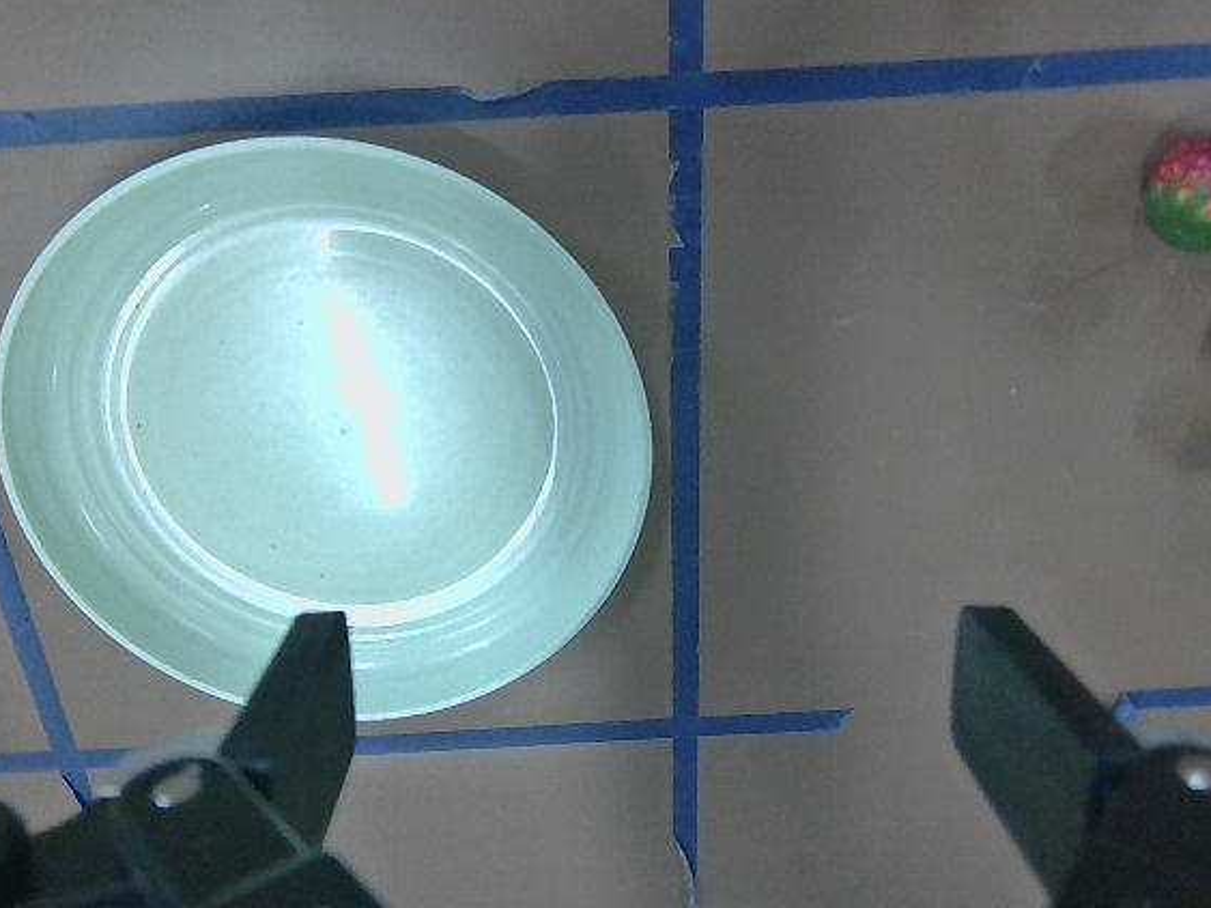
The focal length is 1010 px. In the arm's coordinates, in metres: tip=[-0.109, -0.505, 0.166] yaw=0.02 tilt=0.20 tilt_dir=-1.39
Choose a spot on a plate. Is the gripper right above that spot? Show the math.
Plate: at (306, 375)
Going straight down, the gripper lands at: (610, 328)
Error right in the picture ≈ -0.094 m
Error up in the picture ≈ -0.018 m
Picture right, in the arm's axes = (cos(yaw), sin(yaw)) = (cos(0.02), sin(0.02)) = (1.000, 0.020)
Picture up, in the arm's axes = (-sin(yaw), cos(yaw)) = (-0.020, 1.000)
Move = error right * picture right + error up * picture up = -0.094 * (1.000, 0.020) + (-0.018) * (-0.020, 1.000) = (-0.094, -0.020) m
Goal = tip + move = (-0.109, -0.505) + (-0.094, -0.020) = (-0.203, -0.525) m
Length of the move = sqrt((-0.094)^2 + (-0.020)^2) = 0.096 m
Lined up (within 0.02 m)? 0.096 >= 0.02, so no
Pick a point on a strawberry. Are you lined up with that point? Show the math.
Strawberry: at (1199, 181)
Going straight down, the gripper lands at: (610, 328)
Error right in the picture ≈ 0.163 m
Error up in the picture ≈ 0.038 m
Picture right, in the arm's axes = (cos(yaw), sin(yaw)) = (cos(0.02), sin(0.02)) = (1.000, 0.020)
Picture up, in the arm's axes = (-sin(yaw), cos(yaw)) = (-0.020, 1.000)
Move = error right * picture right + error up * picture up = 0.163 * (1.000, 0.020) + 0.038 * (-0.020, 1.000) = (0.162, 0.041) m
Goal = tip + move = (-0.109, -0.505) + (0.162, 0.041) = (0.053, -0.464) m
Length of the move = sqrt(0.162^2 + 0.041^2) = 0.167 m
Lined up (within 0.02 m)? 0.167 >= 0.02, so no
